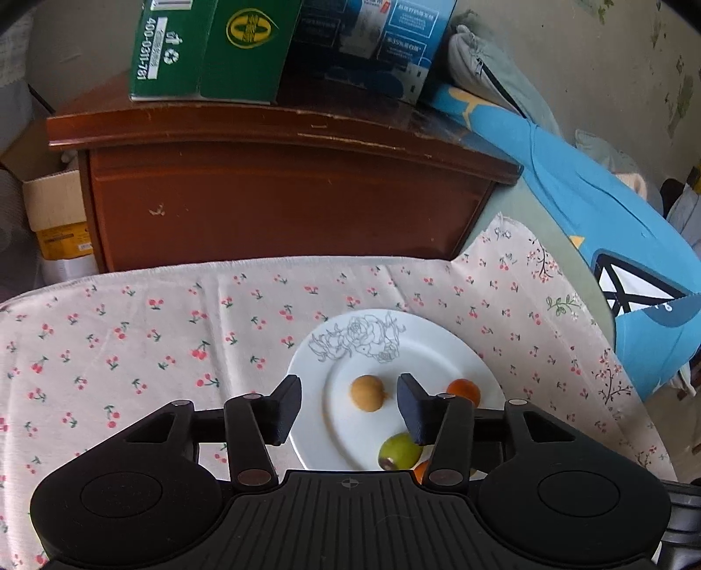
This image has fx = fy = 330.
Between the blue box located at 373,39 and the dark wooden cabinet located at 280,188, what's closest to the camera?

the dark wooden cabinet

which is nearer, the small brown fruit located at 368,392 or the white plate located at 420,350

the small brown fruit

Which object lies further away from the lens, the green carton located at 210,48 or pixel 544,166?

pixel 544,166

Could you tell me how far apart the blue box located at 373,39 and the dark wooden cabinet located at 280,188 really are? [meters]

about 0.313 m

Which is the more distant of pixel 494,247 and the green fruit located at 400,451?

pixel 494,247

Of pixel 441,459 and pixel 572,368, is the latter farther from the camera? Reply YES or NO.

YES

